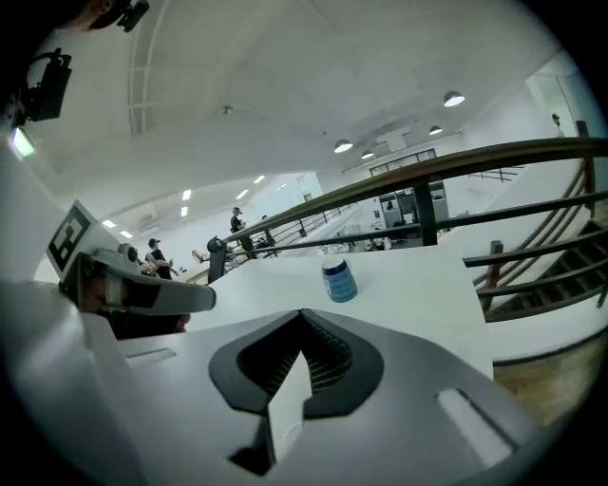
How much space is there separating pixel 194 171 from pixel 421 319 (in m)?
3.228

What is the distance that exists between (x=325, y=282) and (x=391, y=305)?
0.152 m

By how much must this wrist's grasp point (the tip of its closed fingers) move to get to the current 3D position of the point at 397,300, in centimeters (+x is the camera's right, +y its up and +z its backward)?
(20.0, -6.9, -14.7)

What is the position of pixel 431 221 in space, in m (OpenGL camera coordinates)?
(0.456, 0.070, -0.411)

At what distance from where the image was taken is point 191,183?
2.136 m

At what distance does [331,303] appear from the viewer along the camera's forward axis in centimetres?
33.5

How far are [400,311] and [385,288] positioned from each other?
82 mm

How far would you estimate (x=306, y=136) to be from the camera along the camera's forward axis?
11.774 feet

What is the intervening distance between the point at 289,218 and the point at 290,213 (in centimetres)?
4.0

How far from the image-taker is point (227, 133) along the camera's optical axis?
2205 mm

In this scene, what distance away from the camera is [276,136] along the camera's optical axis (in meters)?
2.969

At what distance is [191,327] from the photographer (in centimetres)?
40.7

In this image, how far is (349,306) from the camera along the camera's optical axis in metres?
0.301

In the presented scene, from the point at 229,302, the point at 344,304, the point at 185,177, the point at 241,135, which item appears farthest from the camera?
the point at 241,135

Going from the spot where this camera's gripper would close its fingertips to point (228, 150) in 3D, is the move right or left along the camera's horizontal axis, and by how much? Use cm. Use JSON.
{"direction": "left", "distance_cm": 148.7}

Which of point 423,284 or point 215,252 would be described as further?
point 215,252

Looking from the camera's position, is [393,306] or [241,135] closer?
[393,306]

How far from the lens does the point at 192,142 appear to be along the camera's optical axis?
1.849 meters

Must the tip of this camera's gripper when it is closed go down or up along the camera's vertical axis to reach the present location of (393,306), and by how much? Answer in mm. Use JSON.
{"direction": "down", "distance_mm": 77}

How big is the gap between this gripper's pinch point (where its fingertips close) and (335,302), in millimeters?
257

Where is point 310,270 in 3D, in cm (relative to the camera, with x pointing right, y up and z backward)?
(2.5, -11.5, -56.4)

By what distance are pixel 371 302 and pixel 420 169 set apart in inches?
17.53

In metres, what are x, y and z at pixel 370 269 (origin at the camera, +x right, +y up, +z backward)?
(0.200, -0.083, -0.402)

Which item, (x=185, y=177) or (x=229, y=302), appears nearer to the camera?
(x=229, y=302)

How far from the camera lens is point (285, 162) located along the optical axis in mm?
3511

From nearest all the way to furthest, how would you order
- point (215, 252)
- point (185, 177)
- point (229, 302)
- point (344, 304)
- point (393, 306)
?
point (393, 306), point (344, 304), point (229, 302), point (215, 252), point (185, 177)

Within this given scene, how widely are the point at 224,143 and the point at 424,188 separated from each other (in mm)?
3200
